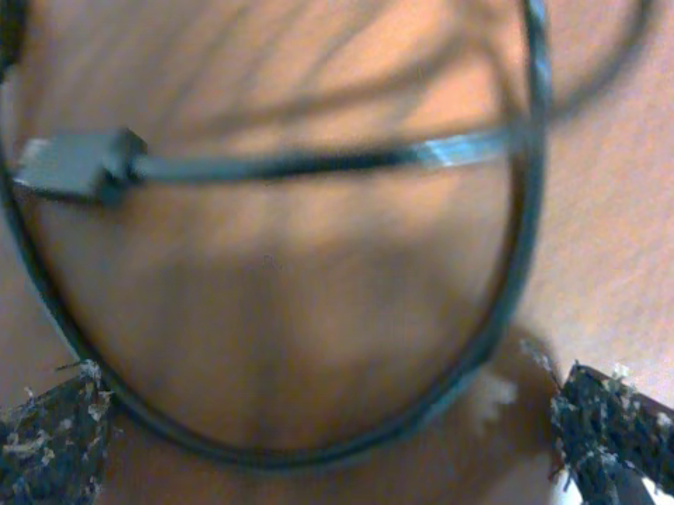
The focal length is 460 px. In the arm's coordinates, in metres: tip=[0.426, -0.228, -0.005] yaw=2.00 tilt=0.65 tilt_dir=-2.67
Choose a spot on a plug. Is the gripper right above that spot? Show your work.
Plug: pixel (76, 163)
Spot straight below the gripper: (322, 413)
Offset right in the image ~ -0.056 m
Offset up in the image ~ 0.055 m
Image right, in the arm's axes = (cos(yaw), sin(yaw)) = (cos(2.00), sin(2.00)) = (-0.416, 0.909)
Image up, in the arm's axes = (-sin(yaw), cos(yaw)) = (-0.909, -0.416)
Move = offset right * image right + offset up * image up = -0.056 * (-0.416, 0.909) + 0.055 * (-0.909, -0.416) = (-0.027, -0.074) m
Goal = tip + move = (0.426, -0.228) + (-0.027, -0.074) = (0.399, -0.302) m
Length of the move = sqrt((-0.027)**2 + (-0.074)**2) = 0.079 m
Lined up (within 0.02 m)? 0.079 >= 0.02, so no
